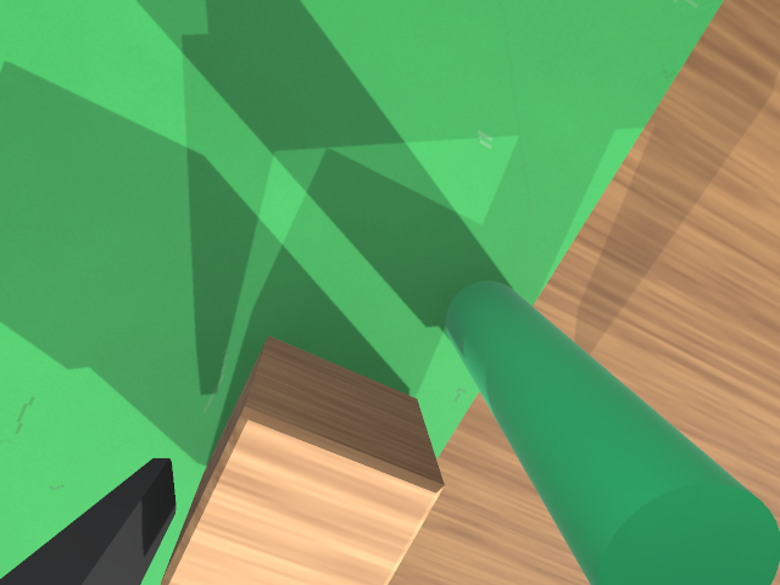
measured fingertip distance to the block located at <308, 480> (mm):
27
sideways alignment to the cylinder located at <608, 456> (mm; use signs: + is left):
-27
gripper line-up move for point <500, 282> (mm; use signs: + is left and down):
-32, -40
point <141, 441> left-right relation to gripper:
left
L/R of point <709, 159> w.r.t. gripper:
right
the cylinder located at <608, 456> range from camera (mm):
65
